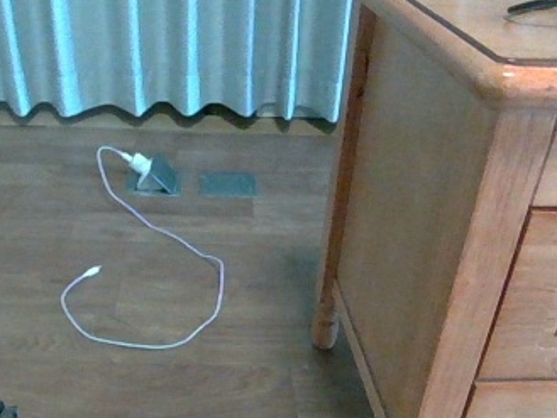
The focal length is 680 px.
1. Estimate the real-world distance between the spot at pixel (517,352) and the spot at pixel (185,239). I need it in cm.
In the real scene, the spot at pixel (517,352) and the spot at pixel (185,239) are separated by 84.4 centimeters, point to point.
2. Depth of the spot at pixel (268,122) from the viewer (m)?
From the viewpoint of this photo, the spot at pixel (268,122) is 1.928 meters away.
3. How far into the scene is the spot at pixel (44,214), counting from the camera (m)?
From the lens, the spot at pixel (44,214) is about 1.347 meters away.
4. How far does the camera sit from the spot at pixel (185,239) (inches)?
The estimated depth of the spot at pixel (185,239) from the camera is 50.7 inches.
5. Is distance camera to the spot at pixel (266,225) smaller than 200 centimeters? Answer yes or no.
Yes.
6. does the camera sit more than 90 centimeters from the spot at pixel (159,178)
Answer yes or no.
Yes.
